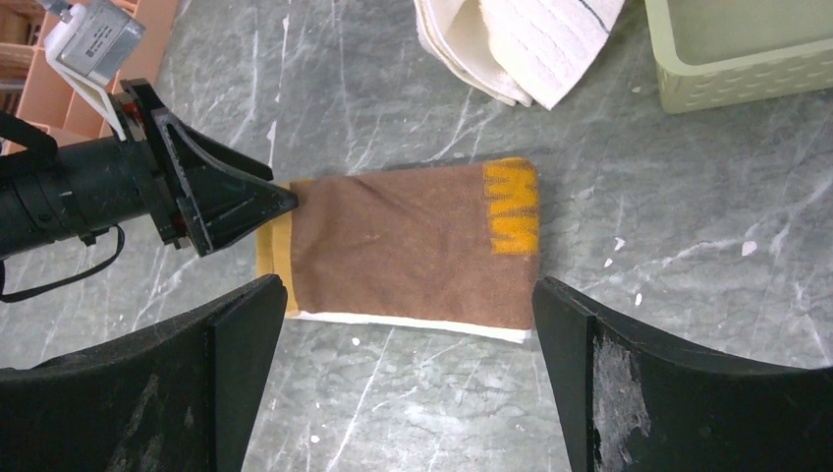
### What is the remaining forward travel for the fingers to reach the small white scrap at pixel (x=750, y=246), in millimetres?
91 millimetres

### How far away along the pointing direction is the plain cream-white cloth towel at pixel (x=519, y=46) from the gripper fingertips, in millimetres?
228 millimetres

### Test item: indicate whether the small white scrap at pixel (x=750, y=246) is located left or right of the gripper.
right

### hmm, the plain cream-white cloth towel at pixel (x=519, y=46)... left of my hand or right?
right

